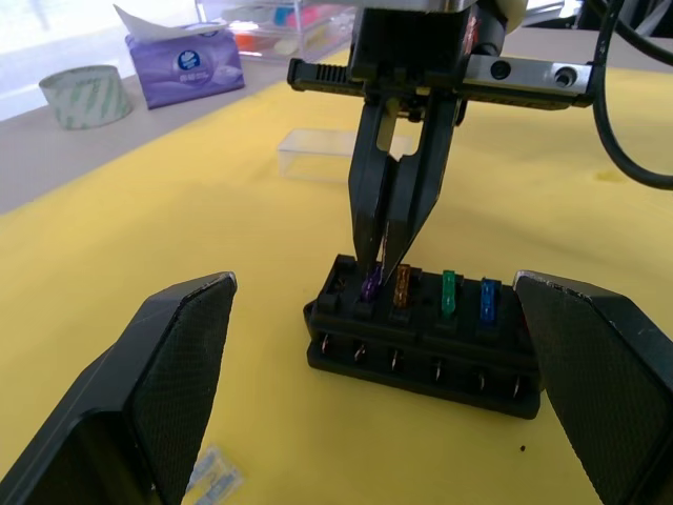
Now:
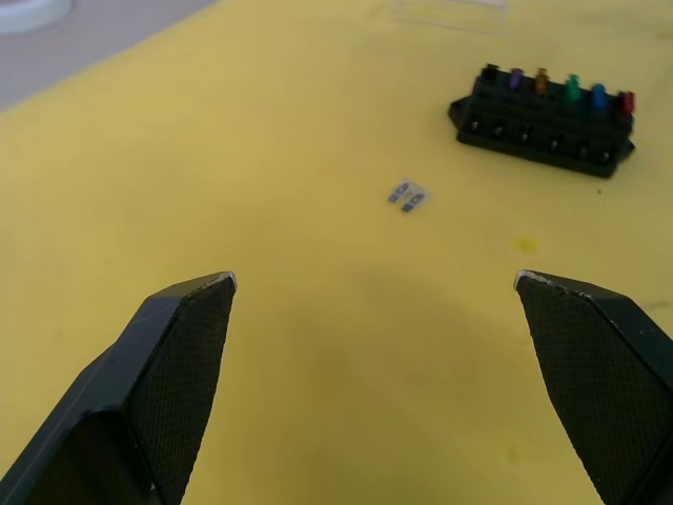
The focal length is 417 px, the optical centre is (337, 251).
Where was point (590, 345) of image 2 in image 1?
on the gripper
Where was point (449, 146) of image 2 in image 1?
[294, 374]
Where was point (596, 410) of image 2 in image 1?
on the gripper
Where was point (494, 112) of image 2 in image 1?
[347, 328]
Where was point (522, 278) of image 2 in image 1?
on the gripper
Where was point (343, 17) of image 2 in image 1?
[226, 179]
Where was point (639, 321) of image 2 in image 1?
on the gripper
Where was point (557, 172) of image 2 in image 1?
[446, 416]
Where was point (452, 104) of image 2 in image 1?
[307, 306]
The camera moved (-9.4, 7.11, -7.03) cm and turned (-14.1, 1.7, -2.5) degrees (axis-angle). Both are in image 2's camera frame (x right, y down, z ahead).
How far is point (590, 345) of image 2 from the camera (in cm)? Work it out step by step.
In image 1: it moves with the camera, so can't triangulate
Estimated depth: about 7.4 cm
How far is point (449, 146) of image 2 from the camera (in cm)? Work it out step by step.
In image 1: (294, 374)
Lens distortion: small
Without the rotation = (294, 374) rotated by (14.1, -1.7, 2.5) degrees = (280, 266)
Parallax in x = 280 - 449 = -169 px
Pixels from centre = 280 - 337 = -57 px
Depth = (focal length * move right - pixels from centre * move ahead) / parallax = (417 * (-9.4) - (-57) * (-7.03)) / (-169) = (-3919.8 - 400.71) / (-169) = -4320.51 / (-169) = 25.6 cm
